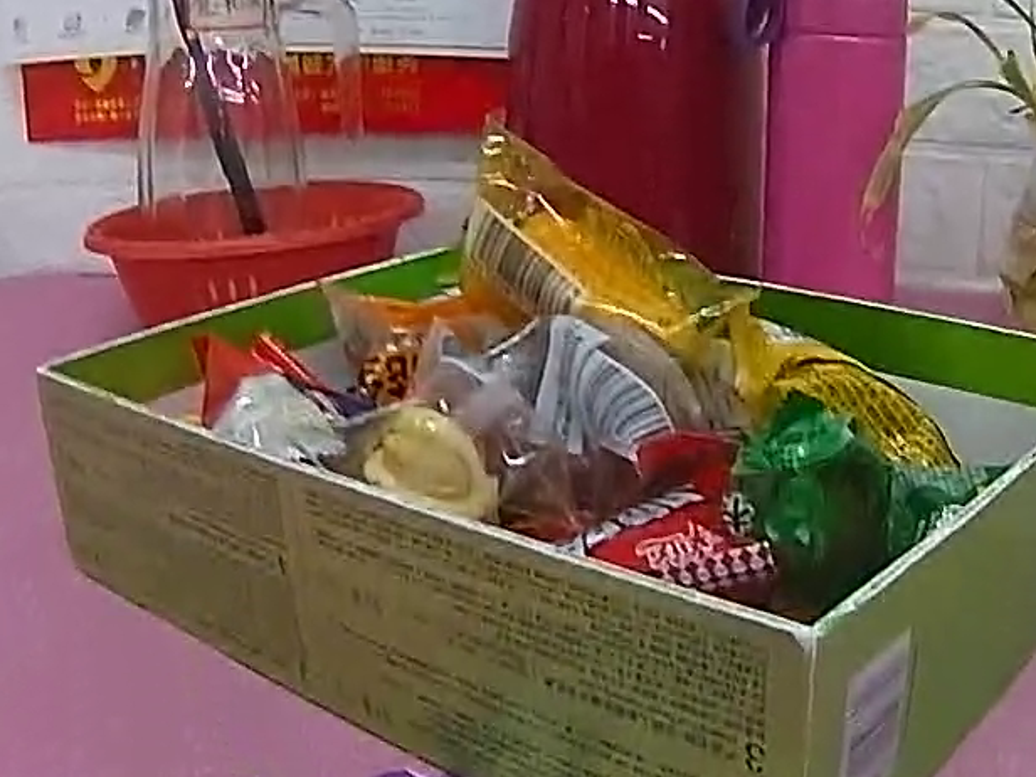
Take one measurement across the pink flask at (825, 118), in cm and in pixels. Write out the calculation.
True size ≈ 6.1 cm
Edge pixels: (761, 118), (898, 118)
Size in the image = 898 - 761 = 137 px
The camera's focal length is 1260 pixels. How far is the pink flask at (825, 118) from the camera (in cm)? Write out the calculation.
Distance = focal length · true size / size in the image = 1260 · 6.1 / 137 = 56.1 cm
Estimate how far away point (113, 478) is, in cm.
33.3
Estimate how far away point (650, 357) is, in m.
0.332
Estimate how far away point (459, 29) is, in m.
0.665
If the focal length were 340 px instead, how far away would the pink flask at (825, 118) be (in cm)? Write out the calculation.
Distance = focal length · true size / size in the image = 340 · 6.1 / 137 = 15.1 cm
